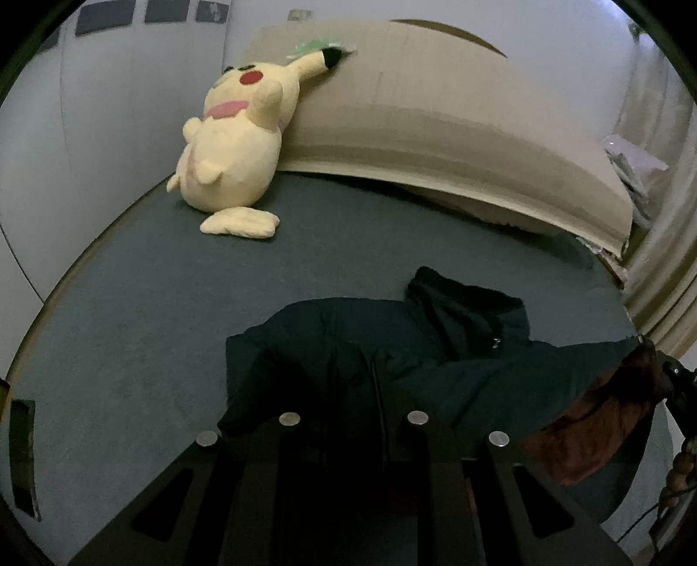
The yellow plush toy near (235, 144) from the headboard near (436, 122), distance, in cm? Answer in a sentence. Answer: The straight-line distance between the yellow plush toy near (235, 144) and the headboard near (436, 122) is 34.8 cm.
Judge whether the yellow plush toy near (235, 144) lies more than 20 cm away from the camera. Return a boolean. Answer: True
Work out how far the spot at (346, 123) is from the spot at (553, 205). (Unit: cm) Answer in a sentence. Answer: distance from the spot at (346, 123) to the spot at (553, 205) is roughly 47.1 cm
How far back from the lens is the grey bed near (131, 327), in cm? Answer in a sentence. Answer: The range from the camera to the grey bed near (131, 327) is 22.5 cm.
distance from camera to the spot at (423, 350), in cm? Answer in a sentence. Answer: The picture puts the spot at (423, 350) at a depth of 26.9 cm.
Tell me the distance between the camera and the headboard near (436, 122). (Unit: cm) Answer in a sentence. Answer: In camera coordinates, the headboard near (436, 122) has a depth of 39.5 cm.
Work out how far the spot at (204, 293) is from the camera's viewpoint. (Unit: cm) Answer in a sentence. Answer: Relative to the camera, the spot at (204, 293) sits at a depth of 27.7 cm.
